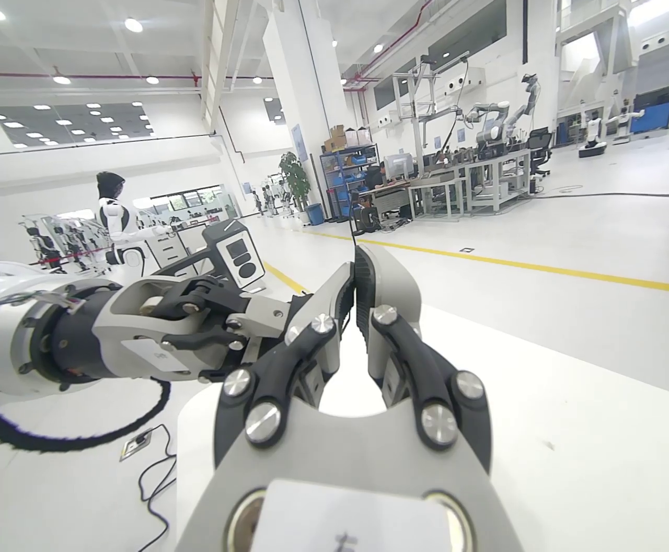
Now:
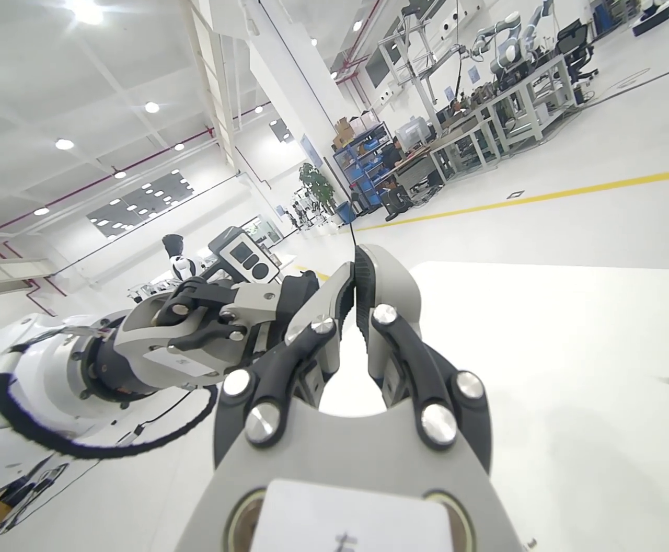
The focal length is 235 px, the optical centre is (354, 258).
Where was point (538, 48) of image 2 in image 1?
[515, 136]
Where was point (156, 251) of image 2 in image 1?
[79, 182]
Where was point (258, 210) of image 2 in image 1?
[222, 179]
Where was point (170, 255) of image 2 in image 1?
[101, 195]
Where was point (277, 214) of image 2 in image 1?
[242, 191]
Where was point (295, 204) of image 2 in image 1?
[265, 187]
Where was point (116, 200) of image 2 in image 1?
[44, 106]
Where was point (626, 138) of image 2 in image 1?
[556, 233]
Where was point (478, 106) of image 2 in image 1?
[458, 164]
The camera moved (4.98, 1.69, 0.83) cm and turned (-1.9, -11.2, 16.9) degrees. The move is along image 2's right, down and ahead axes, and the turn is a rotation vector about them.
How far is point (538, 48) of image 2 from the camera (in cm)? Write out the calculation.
In image 1: (515, 136)
Lens distortion: small
Without the rotation = (515, 136) rotated by (1.9, 11.2, -16.9) degrees = (543, 48)
Disparity in x = 543 − 538 = 5 px, too small to triangulate
Depth by eye ≈ 316.9 cm
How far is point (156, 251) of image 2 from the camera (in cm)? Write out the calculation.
In image 1: (79, 182)
Lens distortion: small
Without the rotation = (79, 182) rotated by (1.9, 11.2, -16.9) degrees = (159, 251)
Disparity in x = 159 − 156 = 3 px, too small to triangulate
Depth by eye ≈ 624.9 cm
